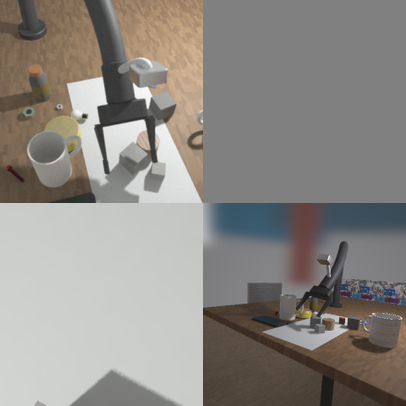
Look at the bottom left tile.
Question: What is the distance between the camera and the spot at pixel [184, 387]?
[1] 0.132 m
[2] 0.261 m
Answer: 2

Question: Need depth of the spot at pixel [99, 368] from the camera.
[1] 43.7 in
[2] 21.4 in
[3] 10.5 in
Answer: 3

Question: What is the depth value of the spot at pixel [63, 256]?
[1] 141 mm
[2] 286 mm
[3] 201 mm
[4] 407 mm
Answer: 2

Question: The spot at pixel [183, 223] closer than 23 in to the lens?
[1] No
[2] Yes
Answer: 2

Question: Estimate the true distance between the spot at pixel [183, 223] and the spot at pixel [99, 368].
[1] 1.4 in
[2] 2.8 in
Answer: 2

